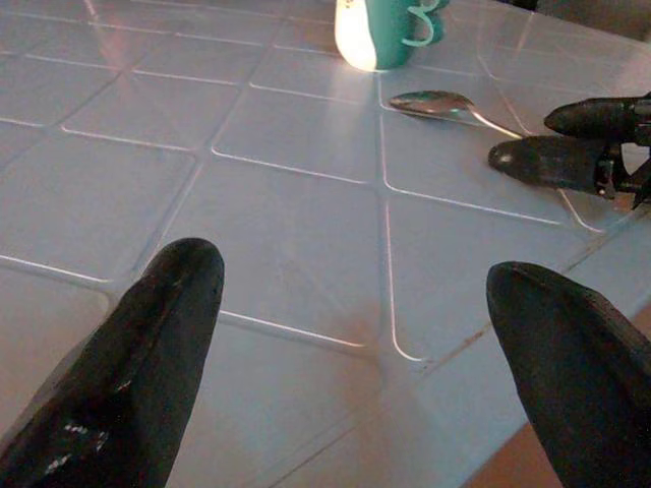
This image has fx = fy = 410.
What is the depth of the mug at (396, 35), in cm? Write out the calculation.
True size ≈ 9.3 cm
Edge pixels: (335, 35), (442, 35)
Size in the image = 442 − 335 = 107 px
Depth = focal length × true size / size in the image = 410 × 9.3 / 107 = 35.6 cm
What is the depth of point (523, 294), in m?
0.086
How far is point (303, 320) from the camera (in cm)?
15.9
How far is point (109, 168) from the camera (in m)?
0.230
